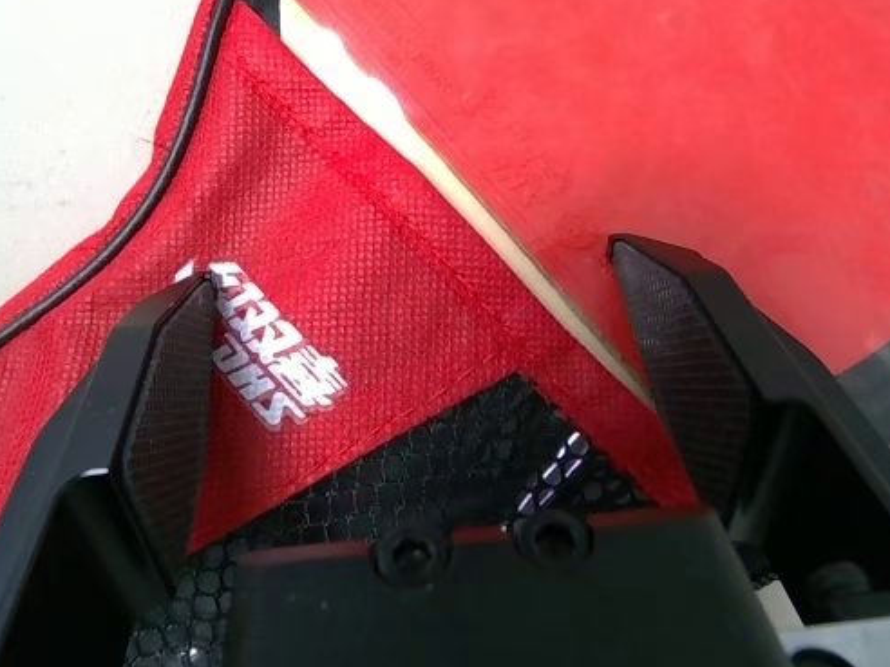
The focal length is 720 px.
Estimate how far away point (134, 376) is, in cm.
9.5
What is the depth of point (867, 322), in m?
0.140
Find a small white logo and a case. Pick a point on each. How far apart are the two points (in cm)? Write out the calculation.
Small white logo: at (266, 342), depth ≈ 14.4 cm
Case: at (321, 273), depth ≈ 14.5 cm
Offset across the image ≈ 1.8 cm
Depth offset = 14.5 - 14.4 = 0.1 cm
Distance = √(offset across the image² + depth offset²) = √(1.8² + 0.1²) = 1.8 cm
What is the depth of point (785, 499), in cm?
8.9
